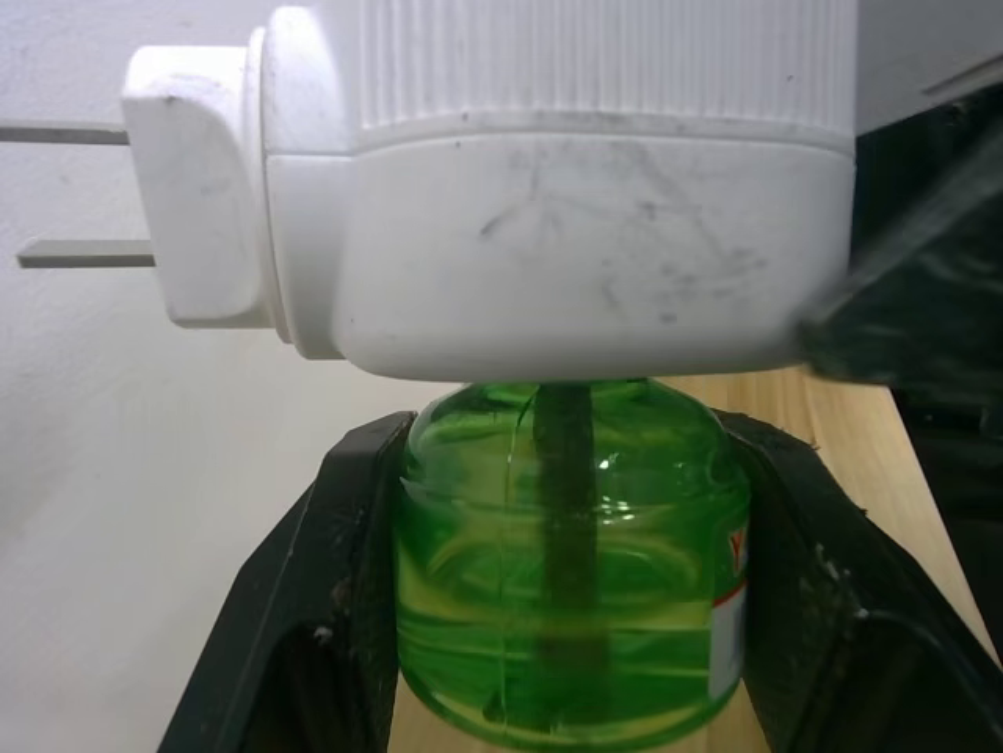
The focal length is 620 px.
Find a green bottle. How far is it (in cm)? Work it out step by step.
Pixel: (572, 516)
Edges: (397, 565), (745, 565)
Apparent size = 745 - 397 = 348 px
Real size: about 3.9 cm
Distance from the camera = focal length * real size / apparent size = 620 * 3.9 / 348 = 6.9 cm
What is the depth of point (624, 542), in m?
0.064
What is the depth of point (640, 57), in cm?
5.2
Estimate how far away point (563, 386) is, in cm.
7.0
